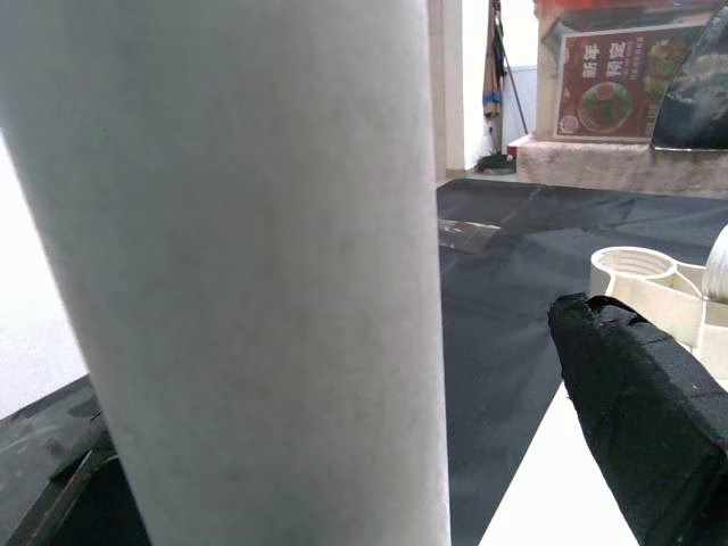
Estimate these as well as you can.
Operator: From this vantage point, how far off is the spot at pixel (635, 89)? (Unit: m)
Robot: 0.829 m.
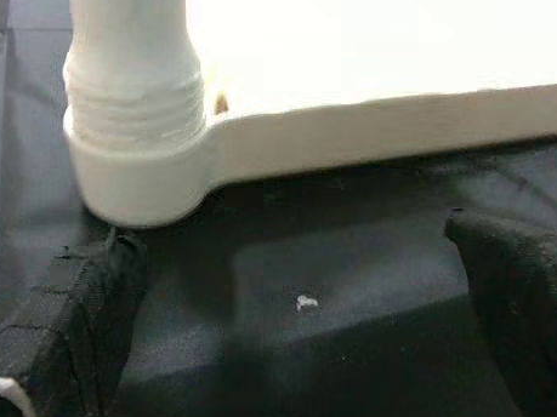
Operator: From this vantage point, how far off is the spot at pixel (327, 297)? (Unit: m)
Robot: 0.175 m.
